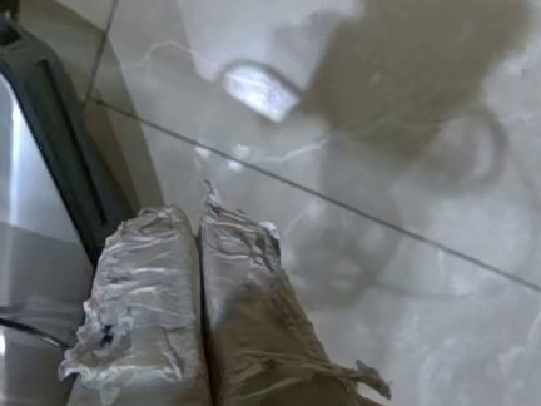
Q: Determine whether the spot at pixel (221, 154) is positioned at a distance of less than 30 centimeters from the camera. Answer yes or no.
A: No.
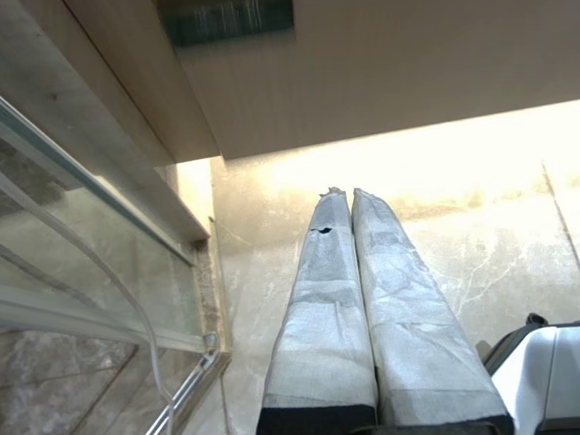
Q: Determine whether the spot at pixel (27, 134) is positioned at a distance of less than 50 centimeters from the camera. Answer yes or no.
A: Yes.
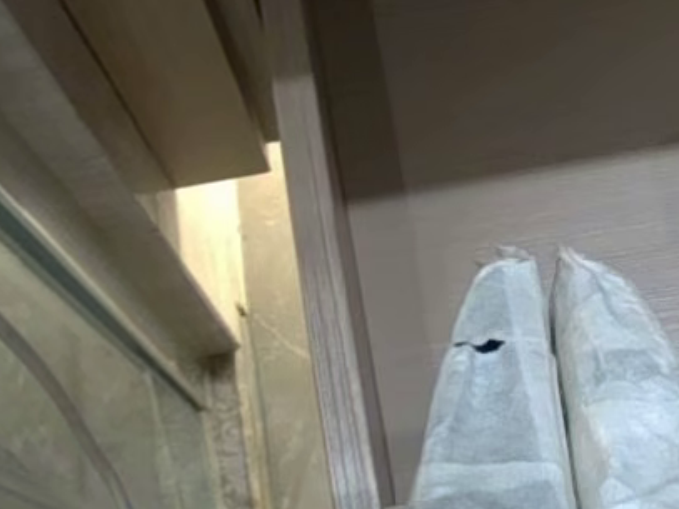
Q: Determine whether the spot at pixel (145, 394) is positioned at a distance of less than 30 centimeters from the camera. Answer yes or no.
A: No.
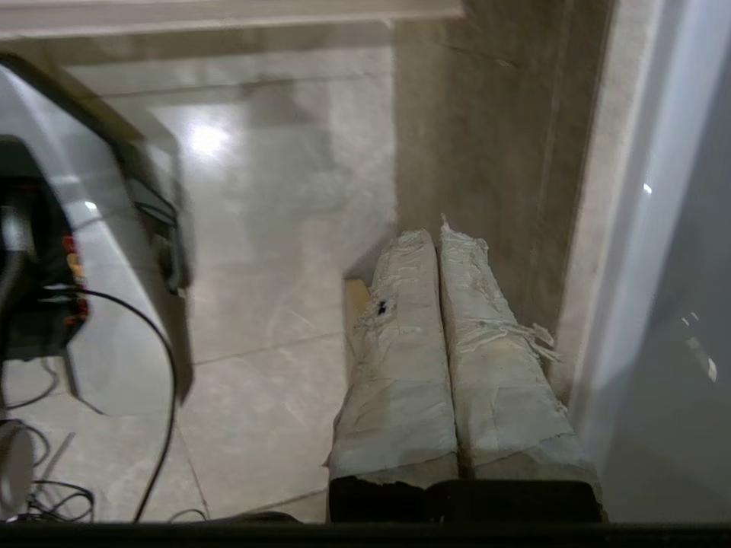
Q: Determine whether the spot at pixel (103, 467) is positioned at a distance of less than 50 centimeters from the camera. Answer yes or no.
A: No.
